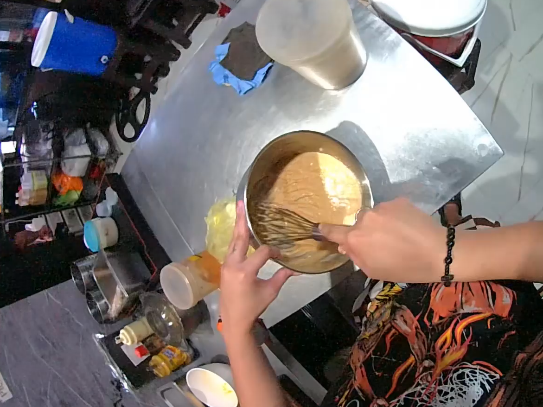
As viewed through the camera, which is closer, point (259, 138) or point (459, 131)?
point (459, 131)

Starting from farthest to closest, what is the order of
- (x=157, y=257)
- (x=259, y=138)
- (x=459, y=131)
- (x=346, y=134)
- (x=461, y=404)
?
(x=157, y=257) > (x=259, y=138) > (x=346, y=134) > (x=459, y=131) > (x=461, y=404)

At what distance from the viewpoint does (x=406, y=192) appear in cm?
47.1

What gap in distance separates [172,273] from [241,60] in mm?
479

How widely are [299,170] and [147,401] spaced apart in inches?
34.87

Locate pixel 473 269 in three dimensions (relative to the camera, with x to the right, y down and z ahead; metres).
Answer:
(0.175, 0.060, 0.199)

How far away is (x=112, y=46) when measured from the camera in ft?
5.459

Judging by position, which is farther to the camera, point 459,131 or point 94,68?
point 94,68

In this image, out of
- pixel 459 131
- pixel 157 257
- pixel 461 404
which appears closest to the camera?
pixel 461 404

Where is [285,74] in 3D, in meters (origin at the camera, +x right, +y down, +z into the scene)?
(0.021, -0.257, 0.527)

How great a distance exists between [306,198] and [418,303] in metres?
0.257

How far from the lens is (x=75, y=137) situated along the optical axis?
173.0cm

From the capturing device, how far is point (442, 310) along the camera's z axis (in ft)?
0.915

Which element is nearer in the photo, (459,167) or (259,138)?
(459,167)

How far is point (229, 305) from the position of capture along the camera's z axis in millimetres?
346

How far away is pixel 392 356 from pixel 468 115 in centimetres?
41.0

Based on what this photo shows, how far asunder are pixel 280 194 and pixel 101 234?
2.155 ft

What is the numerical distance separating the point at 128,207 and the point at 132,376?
55.0cm

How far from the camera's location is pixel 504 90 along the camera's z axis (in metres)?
0.863

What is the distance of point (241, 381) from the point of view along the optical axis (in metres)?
0.351

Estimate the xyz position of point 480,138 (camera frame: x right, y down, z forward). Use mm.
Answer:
(360, -116, 390)

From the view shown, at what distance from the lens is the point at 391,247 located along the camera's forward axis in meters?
0.239

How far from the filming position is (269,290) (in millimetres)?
347
